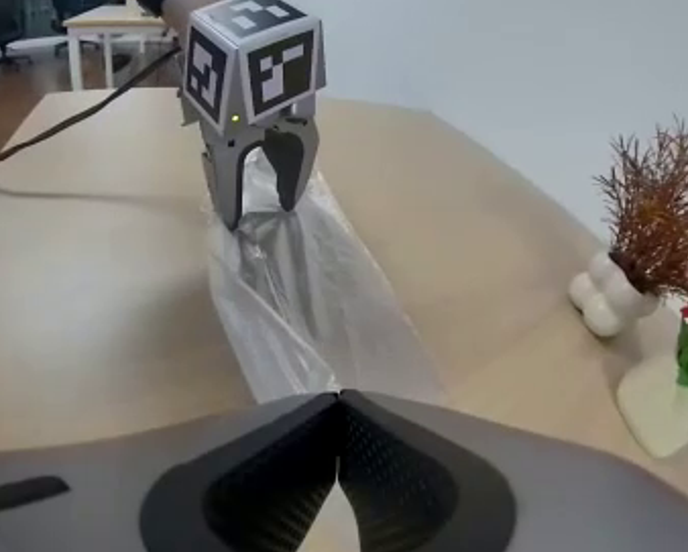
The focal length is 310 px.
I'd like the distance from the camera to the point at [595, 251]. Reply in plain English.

The depth is 20.1 inches.

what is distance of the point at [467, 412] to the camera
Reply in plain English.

The point at [467, 412] sits about 9.1 inches away.

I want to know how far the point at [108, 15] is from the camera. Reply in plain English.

44.5 inches.

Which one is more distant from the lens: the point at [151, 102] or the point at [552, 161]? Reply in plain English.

The point at [552, 161], I'd say.

